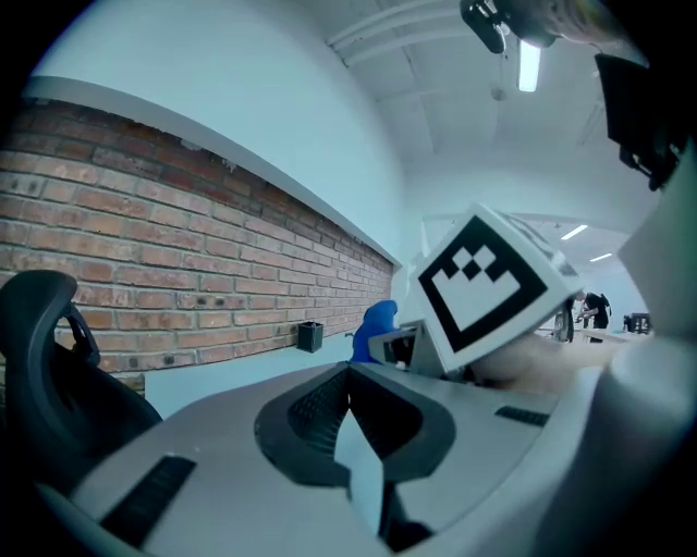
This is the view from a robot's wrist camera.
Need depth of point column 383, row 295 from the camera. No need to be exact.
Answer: 1.84 meters
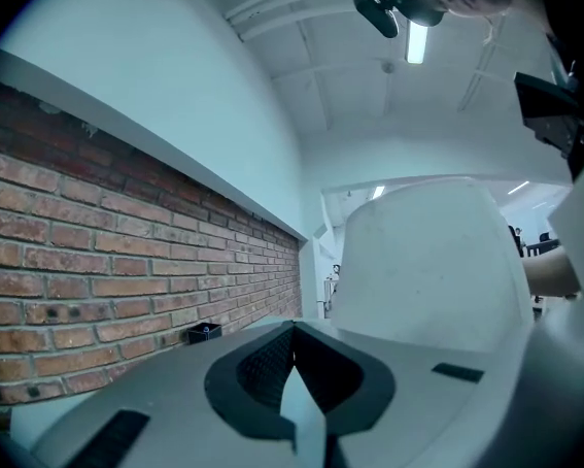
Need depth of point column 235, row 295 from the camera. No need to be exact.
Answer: 0.75 meters
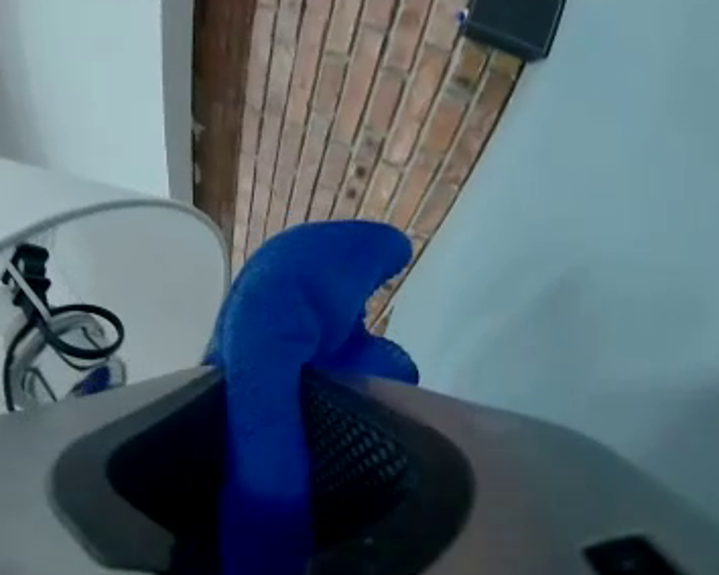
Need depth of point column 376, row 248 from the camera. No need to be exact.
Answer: 0.13 meters
